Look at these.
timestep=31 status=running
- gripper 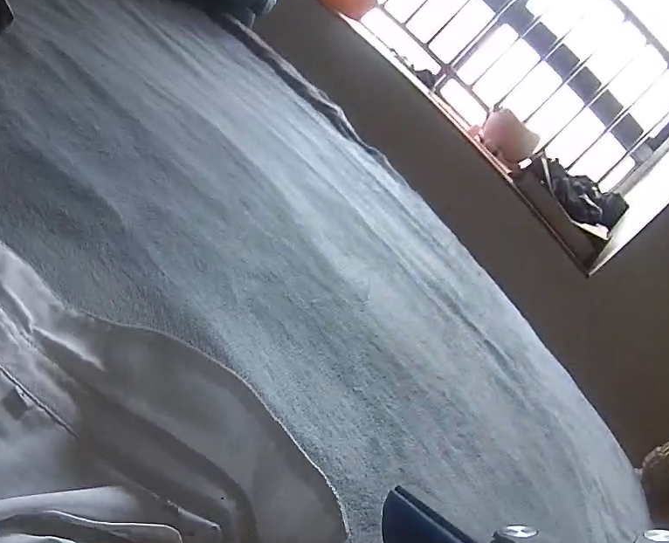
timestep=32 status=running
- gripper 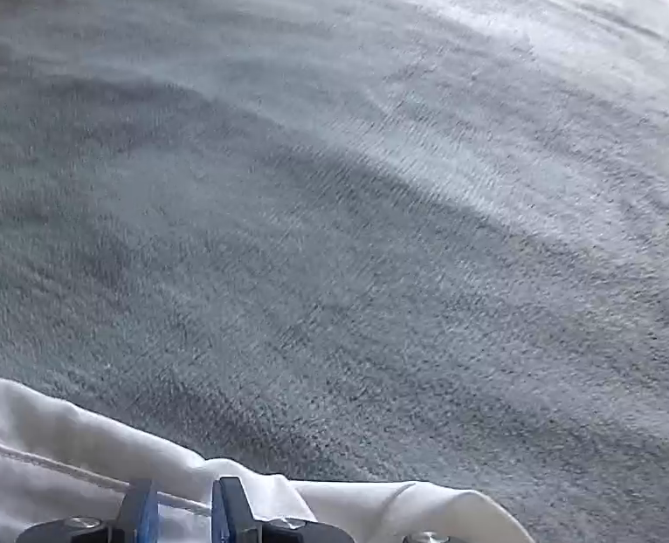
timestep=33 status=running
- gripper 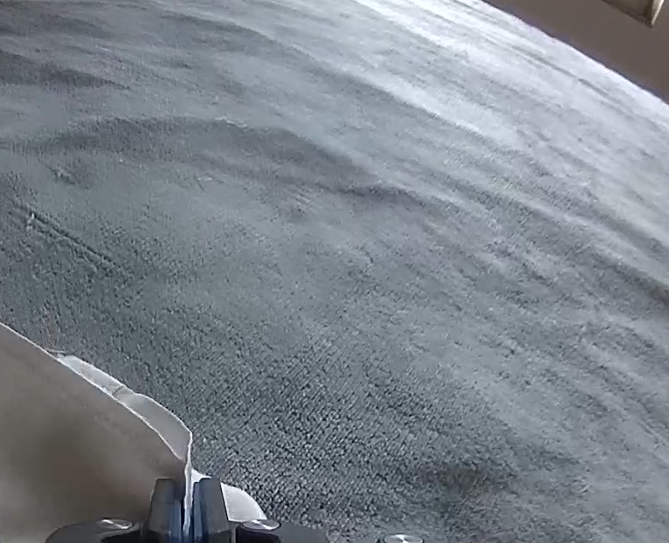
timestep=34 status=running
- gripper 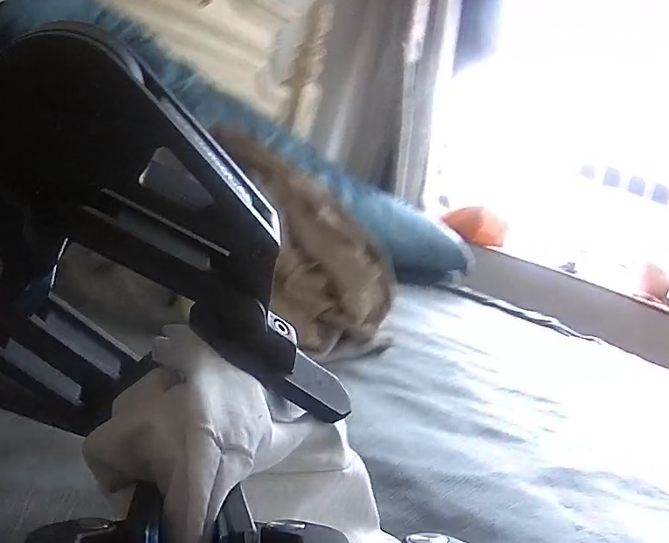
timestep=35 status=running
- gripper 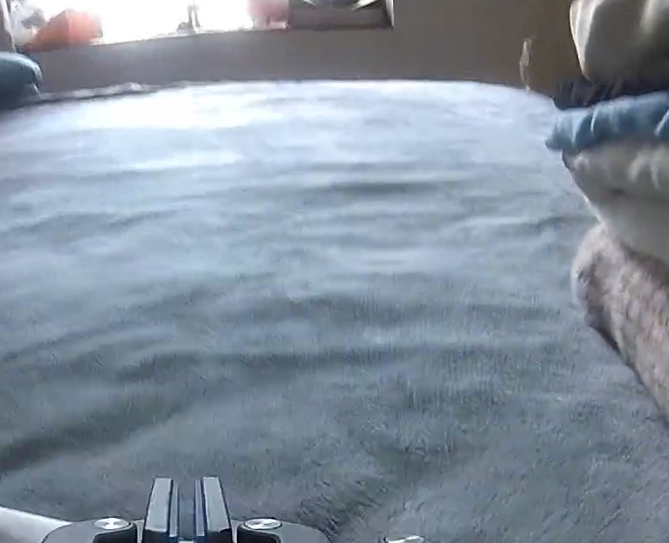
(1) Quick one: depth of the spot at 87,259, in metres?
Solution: around 0.448 m
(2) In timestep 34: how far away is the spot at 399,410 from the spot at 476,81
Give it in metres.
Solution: around 2.462 m
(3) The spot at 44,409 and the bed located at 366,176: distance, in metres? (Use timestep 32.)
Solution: around 0.193 m
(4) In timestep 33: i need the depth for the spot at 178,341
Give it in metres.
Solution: around 0.228 m
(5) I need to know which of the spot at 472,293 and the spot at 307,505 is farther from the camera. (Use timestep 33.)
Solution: the spot at 472,293
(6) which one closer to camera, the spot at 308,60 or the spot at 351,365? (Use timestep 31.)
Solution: the spot at 351,365
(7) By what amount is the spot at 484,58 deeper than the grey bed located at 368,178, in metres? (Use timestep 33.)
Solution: around 0.391 m
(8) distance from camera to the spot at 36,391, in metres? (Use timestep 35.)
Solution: around 0.278 m
